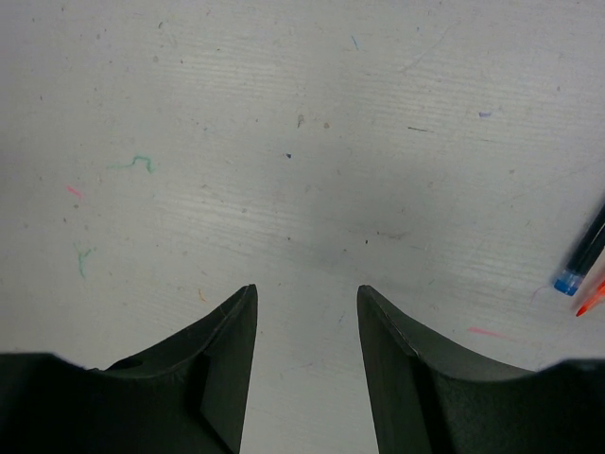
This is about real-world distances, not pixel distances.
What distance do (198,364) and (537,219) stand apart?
0.593 ft

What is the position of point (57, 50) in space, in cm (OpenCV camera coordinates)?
(-16.1, -11.6, 23.4)

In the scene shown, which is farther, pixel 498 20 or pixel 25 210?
pixel 25 210

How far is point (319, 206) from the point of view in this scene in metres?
0.214

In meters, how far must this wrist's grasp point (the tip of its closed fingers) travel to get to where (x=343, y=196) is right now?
0.074

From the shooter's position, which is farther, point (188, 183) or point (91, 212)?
point (91, 212)

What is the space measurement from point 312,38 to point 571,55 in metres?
0.124

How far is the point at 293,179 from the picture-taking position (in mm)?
214

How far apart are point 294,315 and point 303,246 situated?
0.045 m

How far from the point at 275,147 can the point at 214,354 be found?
0.492ft

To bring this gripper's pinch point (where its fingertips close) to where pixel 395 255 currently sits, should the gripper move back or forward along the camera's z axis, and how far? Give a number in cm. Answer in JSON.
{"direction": "forward", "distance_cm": 6.0}

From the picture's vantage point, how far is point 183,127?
0.224 metres

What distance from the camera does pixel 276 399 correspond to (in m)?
0.249

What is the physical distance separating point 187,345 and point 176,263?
17.1 centimetres

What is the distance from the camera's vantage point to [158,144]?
0.757 feet

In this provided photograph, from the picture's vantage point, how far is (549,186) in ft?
0.599

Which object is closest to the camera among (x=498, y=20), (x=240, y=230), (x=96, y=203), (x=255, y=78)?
(x=498, y=20)

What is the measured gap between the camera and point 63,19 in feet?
0.750

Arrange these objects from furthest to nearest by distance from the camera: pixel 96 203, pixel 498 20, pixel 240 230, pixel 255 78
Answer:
pixel 96 203
pixel 240 230
pixel 255 78
pixel 498 20

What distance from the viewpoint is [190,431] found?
0.068m

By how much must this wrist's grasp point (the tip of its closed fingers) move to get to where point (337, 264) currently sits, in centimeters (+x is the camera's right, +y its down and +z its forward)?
(1.7, 0.1, 6.9)

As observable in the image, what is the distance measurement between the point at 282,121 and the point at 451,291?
134mm

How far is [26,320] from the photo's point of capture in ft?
0.957

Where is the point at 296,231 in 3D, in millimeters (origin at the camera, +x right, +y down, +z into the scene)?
(-8, -1, 221)

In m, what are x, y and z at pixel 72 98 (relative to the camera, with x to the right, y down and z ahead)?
(-0.155, -0.087, 0.239)

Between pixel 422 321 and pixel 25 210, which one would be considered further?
pixel 25 210

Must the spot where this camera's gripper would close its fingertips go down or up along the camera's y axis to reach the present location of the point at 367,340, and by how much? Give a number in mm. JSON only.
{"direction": "down", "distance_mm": 18}
